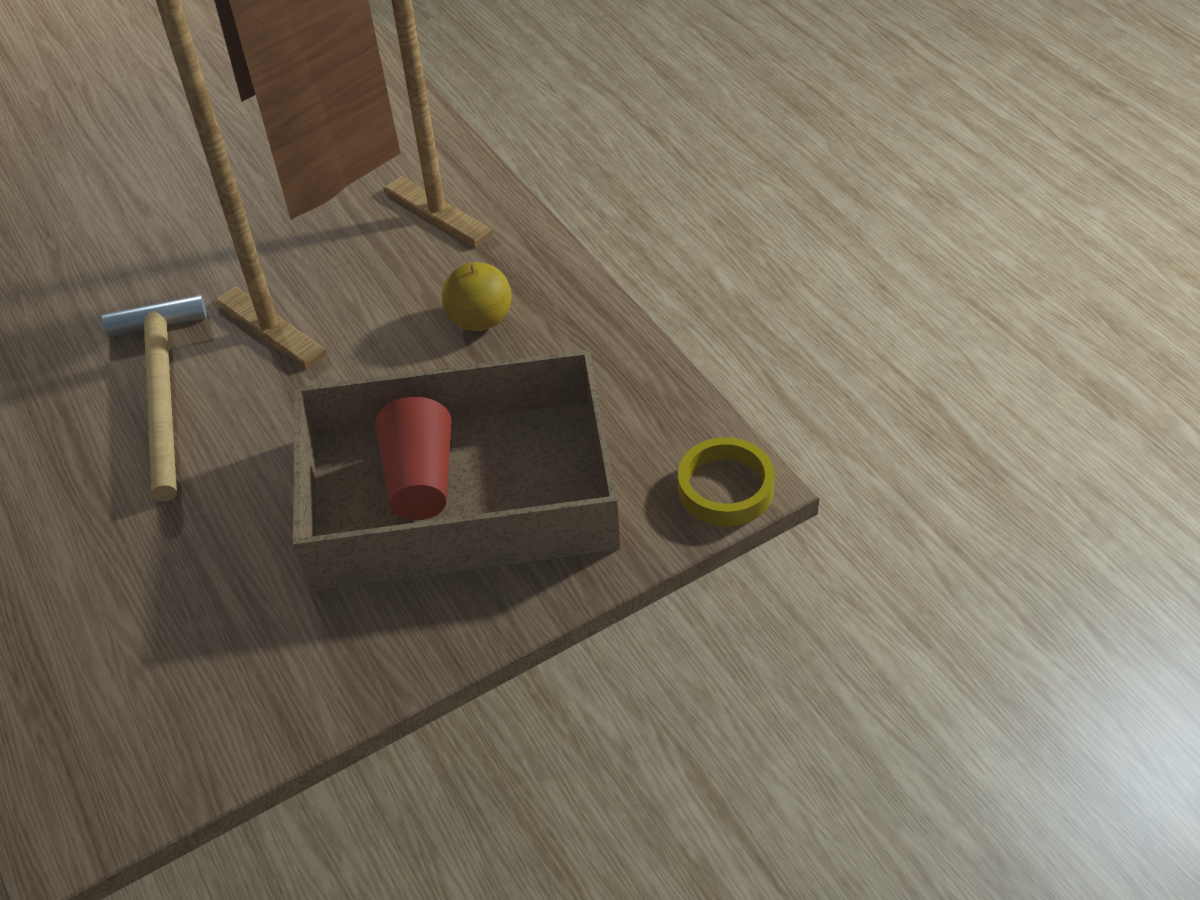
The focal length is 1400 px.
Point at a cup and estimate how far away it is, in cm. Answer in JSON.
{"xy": [415, 455], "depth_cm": 134.7}
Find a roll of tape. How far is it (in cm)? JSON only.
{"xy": [732, 453], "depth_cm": 141.0}
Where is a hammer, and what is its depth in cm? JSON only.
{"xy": [157, 378], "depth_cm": 149.7}
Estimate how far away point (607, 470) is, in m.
1.319
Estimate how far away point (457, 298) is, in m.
1.510
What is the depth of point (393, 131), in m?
1.533
